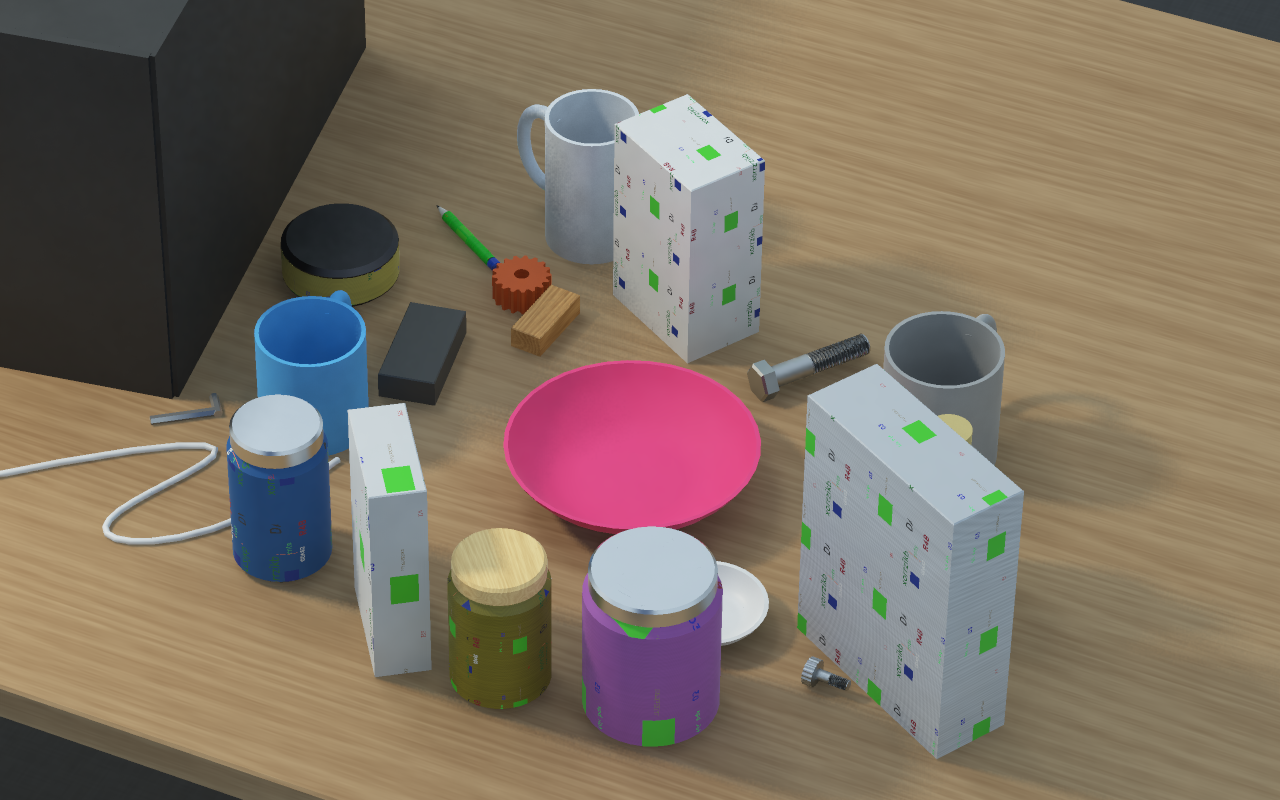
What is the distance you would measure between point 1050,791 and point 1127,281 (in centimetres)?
52.7

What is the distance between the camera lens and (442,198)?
3.452 metres

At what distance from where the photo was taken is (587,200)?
11.012 feet

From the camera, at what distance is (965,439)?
304.4 cm

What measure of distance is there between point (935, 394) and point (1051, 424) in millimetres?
142

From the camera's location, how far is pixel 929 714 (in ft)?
9.828

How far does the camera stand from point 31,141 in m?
3.156

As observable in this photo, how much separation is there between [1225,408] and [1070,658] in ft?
0.935

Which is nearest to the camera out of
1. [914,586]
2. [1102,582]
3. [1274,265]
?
[914,586]

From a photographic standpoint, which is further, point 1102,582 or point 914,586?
point 1102,582

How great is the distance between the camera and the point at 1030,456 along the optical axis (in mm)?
3238

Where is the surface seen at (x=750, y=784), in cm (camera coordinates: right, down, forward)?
(7.1, 24.6, 299.2)

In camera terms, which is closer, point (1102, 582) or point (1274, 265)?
point (1102, 582)

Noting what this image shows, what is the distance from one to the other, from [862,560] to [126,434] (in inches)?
22.26

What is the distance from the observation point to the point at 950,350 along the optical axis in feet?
10.598

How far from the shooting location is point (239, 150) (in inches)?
130.43

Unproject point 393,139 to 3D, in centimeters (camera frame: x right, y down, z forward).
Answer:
(-18.5, -19.6, 350.5)

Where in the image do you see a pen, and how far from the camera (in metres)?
(468, 238), 3.403 metres
